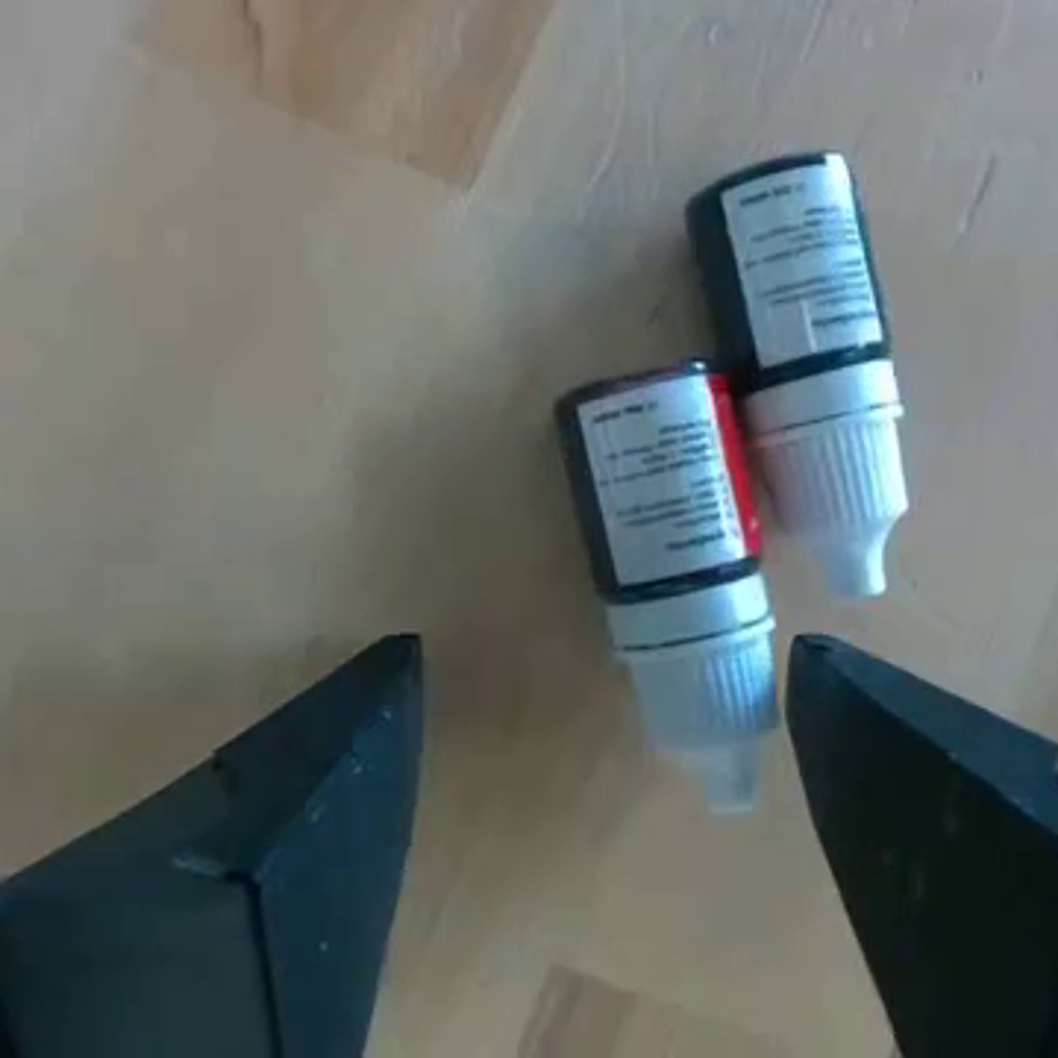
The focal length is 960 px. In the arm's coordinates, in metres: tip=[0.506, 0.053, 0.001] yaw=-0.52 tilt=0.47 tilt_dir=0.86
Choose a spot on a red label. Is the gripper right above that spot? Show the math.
Red label: at (665, 501)
Where the gripper would land: (631, 690)
Gap right in the picture ~ 0.001 m
Gap up in the picture ~ 0.020 m
Picture right, in the arm's axes = (cos(yaw), sin(yaw)) = (cos(-0.52), sin(-0.52)) = (0.868, -0.497)
Picture up, in the arm's axes = (-sin(yaw), cos(yaw)) = (0.497, 0.868)
Move = gap right * picture right + gap up * picture up = 0.001 * (0.868, -0.497) + 0.020 * (0.497, 0.868) = (0.011, 0.017) m
New position = tip + move = (0.506, 0.053) + (0.011, 0.017) = (0.517, 0.070) m
Length of the move = sqrt(0.011**2 + 0.017**2) = 0.02025 m
Lined up (within 0.02 m)? 0.02025 >= 0.02, so no
